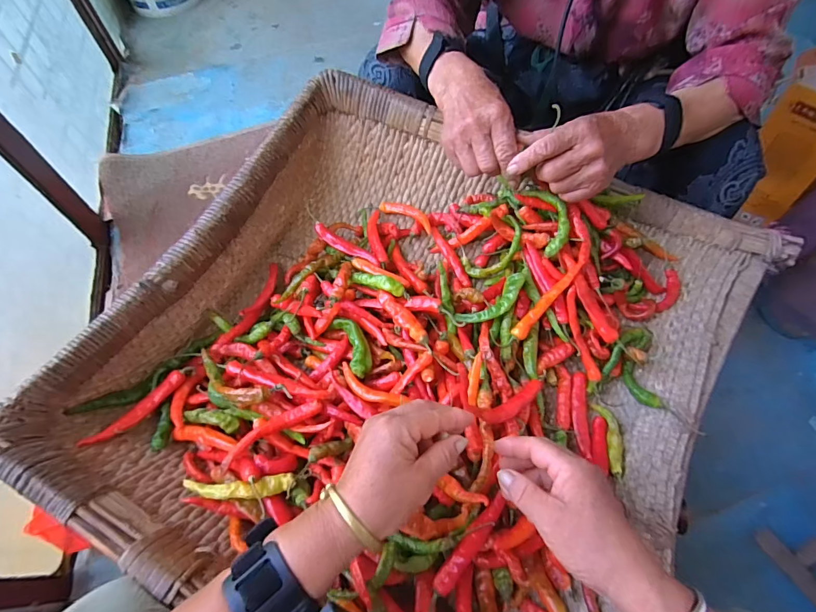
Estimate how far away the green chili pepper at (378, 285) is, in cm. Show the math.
Opposite edges: (352, 274), (404, 290)
True size ~ 6.3 cm
Apparent size = sqrt((404 - 352)**2 + (290 - 274)**2) = 54 px
Focal length ~ 410 px
Distance from the camera = focal length * true size / apparent size = 410 * 6.3 / 54 = 47.8 cm
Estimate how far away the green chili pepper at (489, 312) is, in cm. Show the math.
Opposite edges: (456, 324), (525, 274)
True size ~ 9.5 cm
Apparent size = sqrt((525 - 456)**2 + (324 - 274)**2) = 85 px
Distance from the camera = focal length * true size / apparent size = 410 * 9.5 / 85 = 45.8 cm
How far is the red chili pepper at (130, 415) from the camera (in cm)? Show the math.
Opposite edges: (87, 445), (184, 372)
True size ~ 12.6 cm
Apparent size = sqrt((184 - 87)**2 + (445 - 372)**2) = 121 px
Distance from the camera = focal length * true size / apparent size = 410 * 12.6 / 121 = 42.7 cm
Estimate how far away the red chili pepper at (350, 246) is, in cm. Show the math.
Opposite edges: (314, 226), (378, 265)
True size ~ 9.6 cm
Apparent size = sqrt((378 - 314)**2 + (265 - 226)**2) = 75 px
Distance from the camera = focal length * true size / apparent size = 410 * 9.6 / 75 = 52.5 cm
